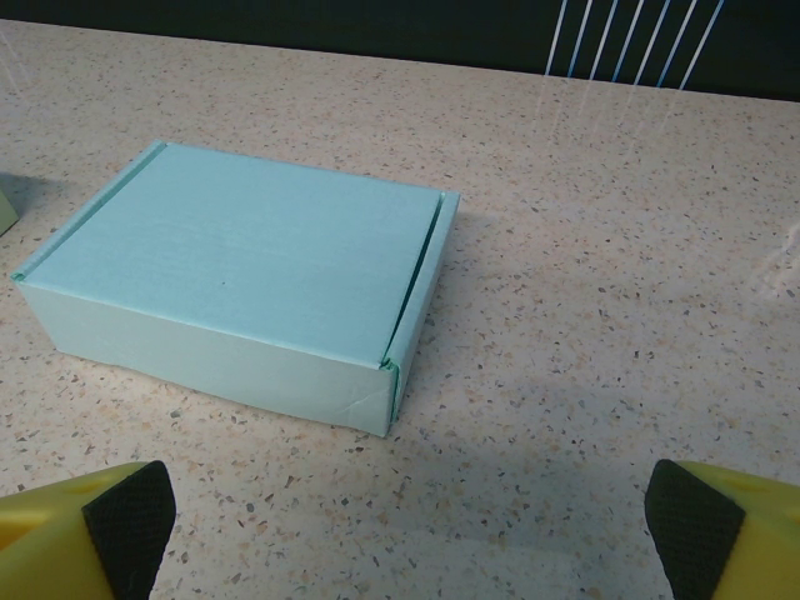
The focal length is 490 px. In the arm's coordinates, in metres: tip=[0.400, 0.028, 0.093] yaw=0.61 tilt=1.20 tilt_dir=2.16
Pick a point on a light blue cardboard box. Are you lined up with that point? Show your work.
Light blue cardboard box: at (256, 281)
Where the gripper would land, going straight down: (395, 591)
Gap right in the image ≈ -0.054 m
Gap up in the image ≈ 0.094 m
Image right, in the arm's axes = (cos(yaw), sin(yaw)) = (cos(0.61), sin(0.61)) = (0.820, 0.573)
Image up, in the arm's axes = (-sin(yaw), cos(yaw)) = (-0.573, 0.820)
Move = gap right × image right + gap up × image up = -0.054 × (0.820, 0.573) + 0.094 × (-0.573, 0.820) = (-0.098, 0.046) m
Target = tip + move = (0.400, 0.028) + (-0.098, 0.046) = (0.302, 0.074) m
Length of the move = √((-0.098)² + 0.046²) = 0.108 m
Lined up (within 0.02 m)? 0.108 ≥ 0.02, so no
